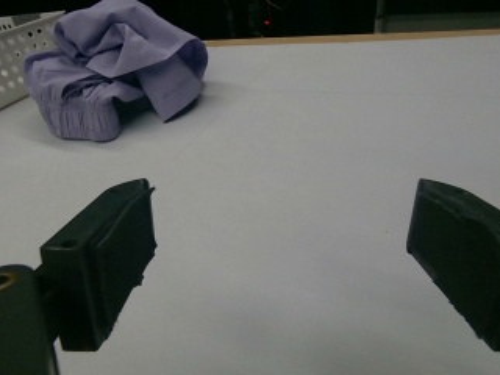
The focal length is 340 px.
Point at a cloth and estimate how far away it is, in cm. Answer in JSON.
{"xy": [114, 66], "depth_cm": 30.9}
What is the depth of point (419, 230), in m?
0.094
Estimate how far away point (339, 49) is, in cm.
41.9
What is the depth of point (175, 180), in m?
0.252
